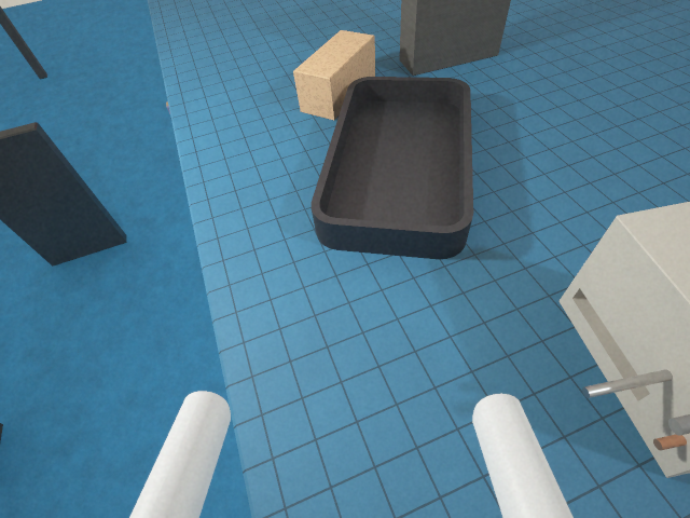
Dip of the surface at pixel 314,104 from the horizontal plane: 90 degrees
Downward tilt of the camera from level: 52 degrees
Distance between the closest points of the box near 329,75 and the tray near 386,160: 7 mm
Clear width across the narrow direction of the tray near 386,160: 95 mm
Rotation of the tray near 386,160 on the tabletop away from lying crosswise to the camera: 80 degrees
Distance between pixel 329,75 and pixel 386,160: 94 mm
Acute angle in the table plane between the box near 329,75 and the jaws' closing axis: 62 degrees
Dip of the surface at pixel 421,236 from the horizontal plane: 89 degrees
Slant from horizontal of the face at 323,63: 0 degrees
